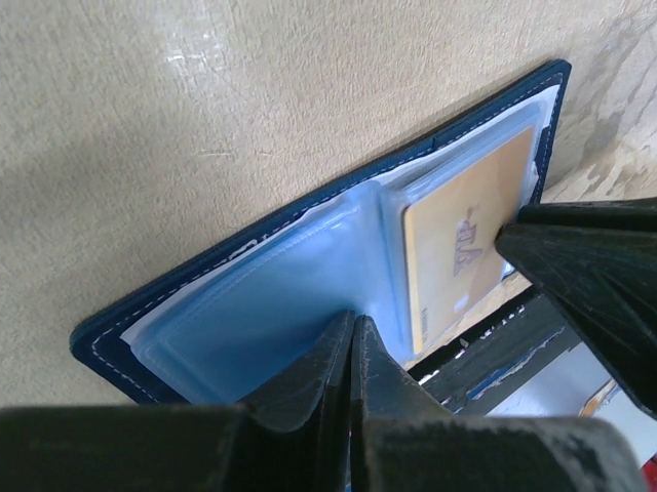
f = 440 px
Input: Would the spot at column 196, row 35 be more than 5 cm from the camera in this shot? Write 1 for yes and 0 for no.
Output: 1
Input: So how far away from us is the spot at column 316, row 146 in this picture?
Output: 10.7 cm.
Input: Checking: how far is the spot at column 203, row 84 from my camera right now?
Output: 8.6 cm.
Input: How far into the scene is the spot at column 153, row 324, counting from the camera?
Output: 10.7 cm.
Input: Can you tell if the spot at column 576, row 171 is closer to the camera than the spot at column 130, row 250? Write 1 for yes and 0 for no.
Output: 0
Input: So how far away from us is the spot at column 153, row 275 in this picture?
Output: 10.5 cm.
